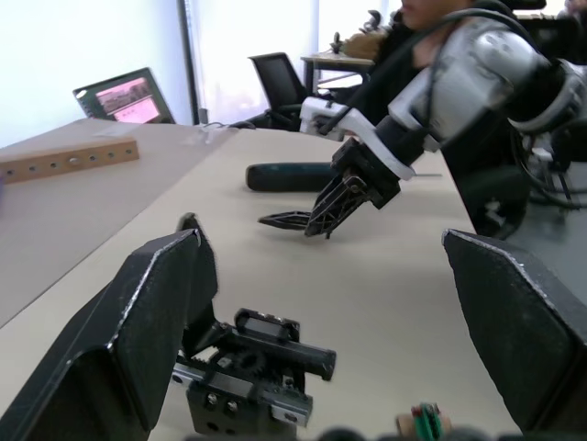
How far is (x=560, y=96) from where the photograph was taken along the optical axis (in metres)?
0.283

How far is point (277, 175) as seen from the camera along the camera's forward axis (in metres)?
0.479

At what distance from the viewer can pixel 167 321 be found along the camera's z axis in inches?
3.07

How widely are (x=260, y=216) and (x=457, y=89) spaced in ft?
0.798

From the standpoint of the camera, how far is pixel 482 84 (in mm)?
279

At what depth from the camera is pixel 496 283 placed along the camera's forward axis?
77mm

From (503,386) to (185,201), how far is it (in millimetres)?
435

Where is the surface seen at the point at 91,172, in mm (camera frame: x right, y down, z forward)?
(-307, -72, 547)

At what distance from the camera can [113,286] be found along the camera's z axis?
6.9cm

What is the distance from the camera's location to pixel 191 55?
1.415 meters

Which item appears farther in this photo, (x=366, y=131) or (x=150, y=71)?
(x=150, y=71)

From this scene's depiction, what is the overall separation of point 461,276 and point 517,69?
10.07 inches

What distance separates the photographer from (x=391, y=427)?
21.1cm

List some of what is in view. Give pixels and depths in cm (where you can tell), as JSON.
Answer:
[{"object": "table", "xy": [316, 266], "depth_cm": 34.6}, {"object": "electric screwdriver", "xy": [293, 175]}, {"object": "person", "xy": [432, 14]}]

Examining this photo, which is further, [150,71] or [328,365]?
[150,71]

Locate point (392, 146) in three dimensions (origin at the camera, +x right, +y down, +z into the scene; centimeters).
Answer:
(8.7, -6.4, 31.9)

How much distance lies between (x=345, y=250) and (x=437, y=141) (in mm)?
134

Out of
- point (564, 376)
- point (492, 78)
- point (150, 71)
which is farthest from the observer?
point (150, 71)
